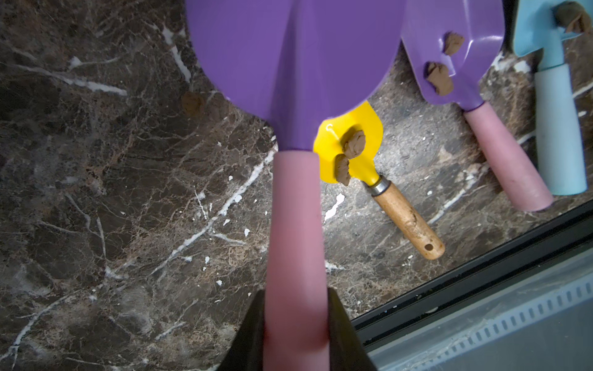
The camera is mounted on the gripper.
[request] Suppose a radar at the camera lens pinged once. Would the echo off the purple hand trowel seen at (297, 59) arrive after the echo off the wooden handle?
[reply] no
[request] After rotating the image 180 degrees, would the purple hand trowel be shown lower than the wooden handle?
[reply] yes
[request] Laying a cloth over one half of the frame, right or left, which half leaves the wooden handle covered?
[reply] right
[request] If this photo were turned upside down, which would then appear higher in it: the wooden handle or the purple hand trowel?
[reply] the wooden handle
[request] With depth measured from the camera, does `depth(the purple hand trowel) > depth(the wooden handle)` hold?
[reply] no
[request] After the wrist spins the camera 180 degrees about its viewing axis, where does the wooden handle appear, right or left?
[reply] left
